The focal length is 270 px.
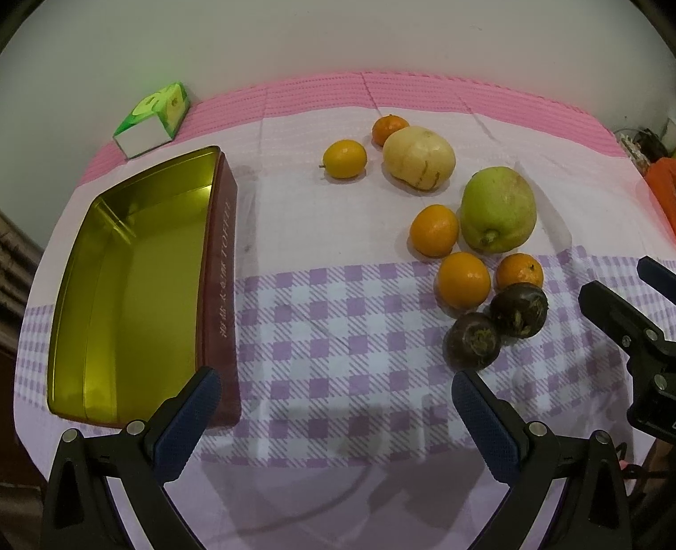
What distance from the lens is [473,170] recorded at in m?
0.25

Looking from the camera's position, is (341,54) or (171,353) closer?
(171,353)

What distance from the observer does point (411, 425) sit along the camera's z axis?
0.14 meters

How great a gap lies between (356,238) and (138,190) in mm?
236

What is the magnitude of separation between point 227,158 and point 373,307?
0.778ft

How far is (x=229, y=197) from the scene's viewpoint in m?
0.22

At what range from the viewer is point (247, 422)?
0.489ft

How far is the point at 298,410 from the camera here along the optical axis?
152 mm

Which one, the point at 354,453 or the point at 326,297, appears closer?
the point at 354,453

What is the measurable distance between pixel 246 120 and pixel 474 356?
14.77 inches

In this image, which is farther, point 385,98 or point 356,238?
point 385,98

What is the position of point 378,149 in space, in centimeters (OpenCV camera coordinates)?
(4.3, -13.2, 26.4)

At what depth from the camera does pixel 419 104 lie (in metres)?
0.32

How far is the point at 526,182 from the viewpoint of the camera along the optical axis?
160 millimetres

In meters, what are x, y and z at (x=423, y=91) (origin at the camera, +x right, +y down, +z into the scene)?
(0.134, -0.291, 0.345)

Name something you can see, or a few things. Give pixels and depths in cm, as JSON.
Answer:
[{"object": "empty gold-lined maroon tin", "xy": [130, 291], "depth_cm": 20.0}, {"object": "green tissue box", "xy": [154, 119], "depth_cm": 28.1}, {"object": "big green fruit", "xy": [498, 209], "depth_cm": 15.6}]

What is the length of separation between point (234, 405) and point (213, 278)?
80 mm

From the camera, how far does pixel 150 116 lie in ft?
0.90
